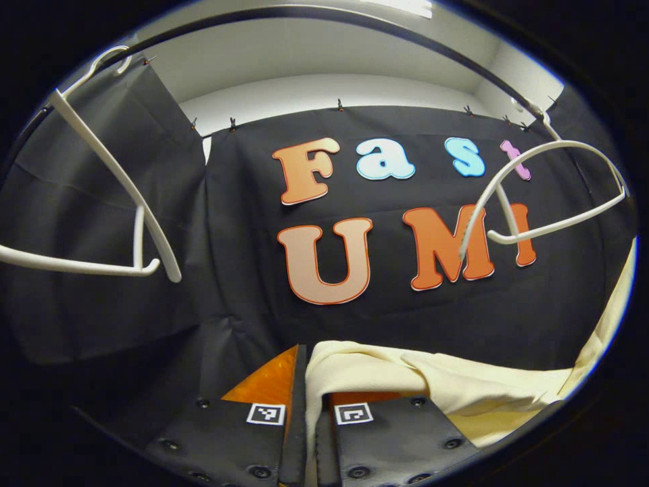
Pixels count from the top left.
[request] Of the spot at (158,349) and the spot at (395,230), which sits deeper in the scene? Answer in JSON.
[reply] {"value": "spot at (395,230)"}
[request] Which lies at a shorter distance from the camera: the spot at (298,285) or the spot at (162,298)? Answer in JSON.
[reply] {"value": "spot at (162,298)"}
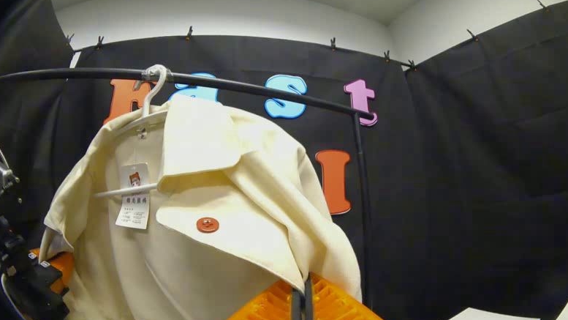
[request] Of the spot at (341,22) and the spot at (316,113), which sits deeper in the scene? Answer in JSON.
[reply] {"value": "spot at (341,22)"}
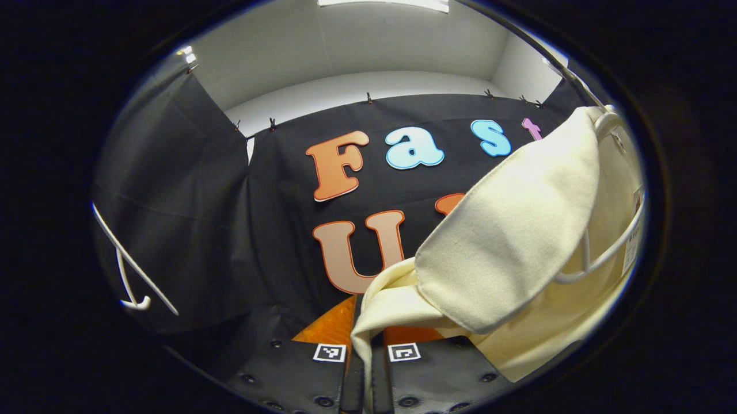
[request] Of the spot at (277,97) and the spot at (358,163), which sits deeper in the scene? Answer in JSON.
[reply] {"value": "spot at (277,97)"}
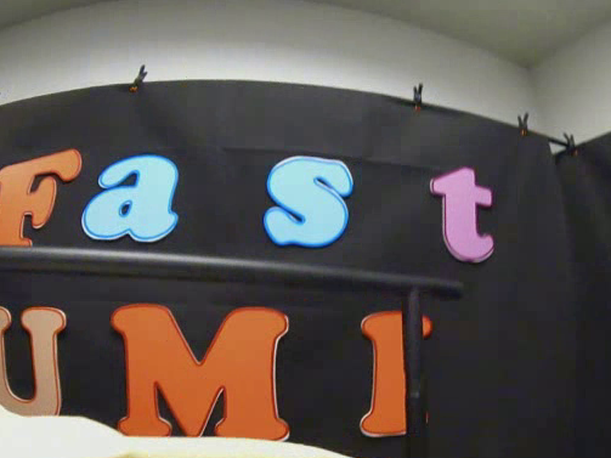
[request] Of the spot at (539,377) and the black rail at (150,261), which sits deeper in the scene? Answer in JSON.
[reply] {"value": "spot at (539,377)"}
